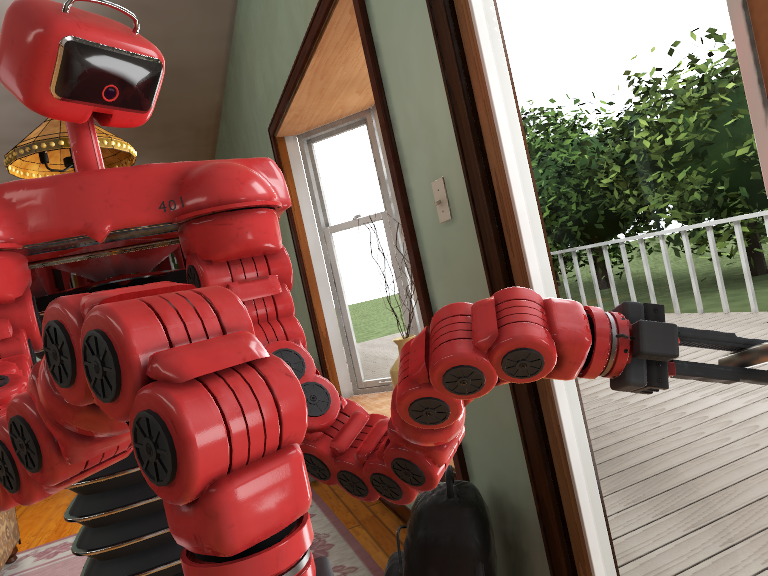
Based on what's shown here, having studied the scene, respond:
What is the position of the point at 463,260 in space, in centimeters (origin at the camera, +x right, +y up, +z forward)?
(21.2, 7.3, 147.4)

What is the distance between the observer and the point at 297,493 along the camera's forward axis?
296 millimetres

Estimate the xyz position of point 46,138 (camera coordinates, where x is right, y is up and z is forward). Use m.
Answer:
(-1.304, 0.578, 2.138)

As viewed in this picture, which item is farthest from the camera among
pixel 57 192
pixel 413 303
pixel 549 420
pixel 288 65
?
pixel 413 303

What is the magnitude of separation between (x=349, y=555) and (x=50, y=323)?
220.4 centimetres

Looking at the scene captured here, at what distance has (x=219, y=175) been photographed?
0.763m

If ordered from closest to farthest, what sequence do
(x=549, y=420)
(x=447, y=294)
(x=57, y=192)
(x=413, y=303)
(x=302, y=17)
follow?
(x=57, y=192) < (x=549, y=420) < (x=447, y=294) < (x=302, y=17) < (x=413, y=303)

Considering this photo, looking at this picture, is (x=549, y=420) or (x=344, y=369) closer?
(x=549, y=420)

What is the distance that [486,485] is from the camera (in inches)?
64.27

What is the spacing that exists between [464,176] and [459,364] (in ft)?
2.928

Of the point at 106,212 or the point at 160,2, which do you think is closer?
the point at 106,212

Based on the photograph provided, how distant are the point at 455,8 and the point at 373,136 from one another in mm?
1937

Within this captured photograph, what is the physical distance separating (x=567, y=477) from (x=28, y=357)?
3.430ft

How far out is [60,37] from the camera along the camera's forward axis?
2.204 ft

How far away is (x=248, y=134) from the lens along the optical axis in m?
4.236

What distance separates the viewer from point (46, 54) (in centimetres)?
67.2

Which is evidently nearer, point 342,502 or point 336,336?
point 342,502

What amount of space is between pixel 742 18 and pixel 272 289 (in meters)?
0.620

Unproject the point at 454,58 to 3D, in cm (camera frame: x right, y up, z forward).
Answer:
(16.2, 52.9, 127.6)

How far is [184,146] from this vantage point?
20.453 ft

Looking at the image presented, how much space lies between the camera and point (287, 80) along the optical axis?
2.699 meters

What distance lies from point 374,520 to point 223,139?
14.542ft

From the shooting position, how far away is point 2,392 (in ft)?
1.775
